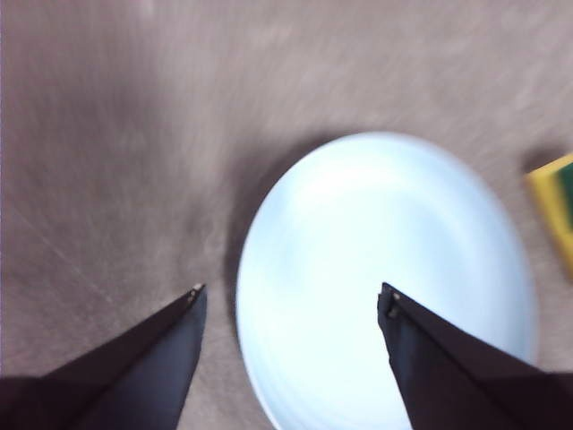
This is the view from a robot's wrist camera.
Question: Distance from the end of the fingers to the plate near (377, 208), please.
Answer: Approximately 15.7 cm.

